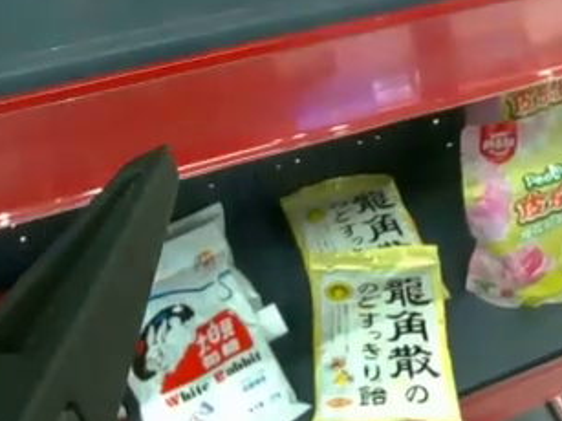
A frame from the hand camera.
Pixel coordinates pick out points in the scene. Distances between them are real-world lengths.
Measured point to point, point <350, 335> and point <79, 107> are 0.400 metres apart.
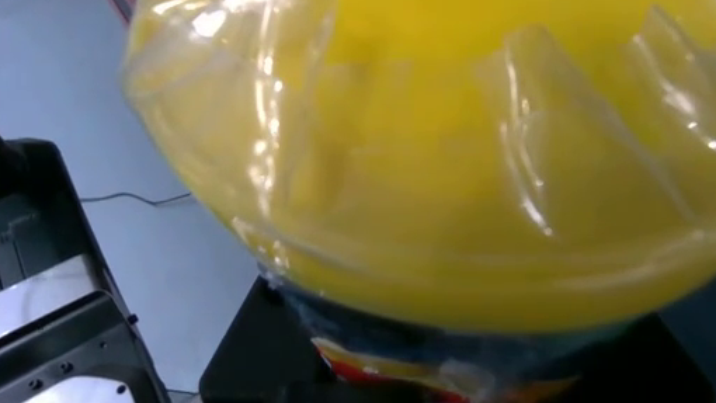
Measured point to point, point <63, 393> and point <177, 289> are 0.883 metres apart.
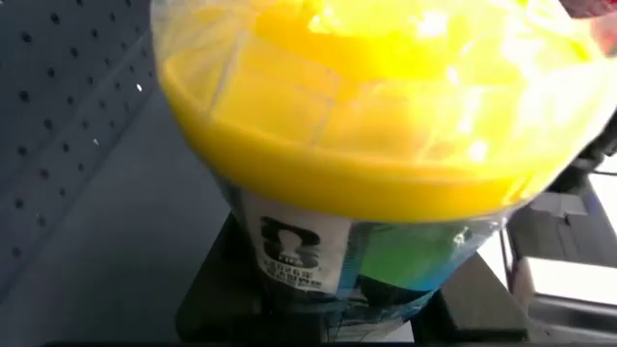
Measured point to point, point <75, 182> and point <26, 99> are 0.072 metres apart.
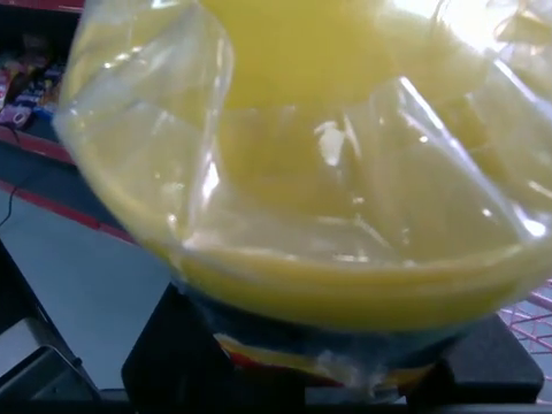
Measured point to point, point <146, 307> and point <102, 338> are 0.153 metres apart.
